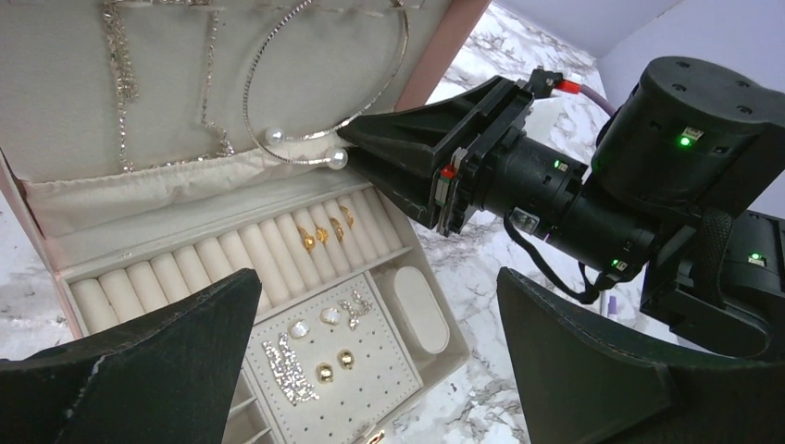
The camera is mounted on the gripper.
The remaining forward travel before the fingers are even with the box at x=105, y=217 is 58 mm.
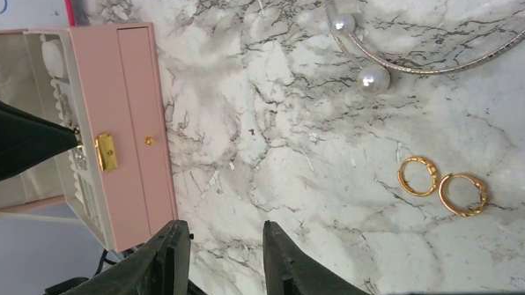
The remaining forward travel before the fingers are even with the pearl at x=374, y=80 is 74 mm.
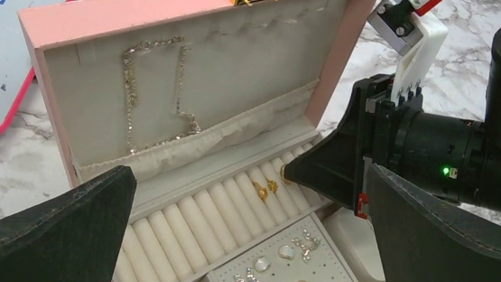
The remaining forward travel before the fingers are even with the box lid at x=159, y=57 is 96 mm.
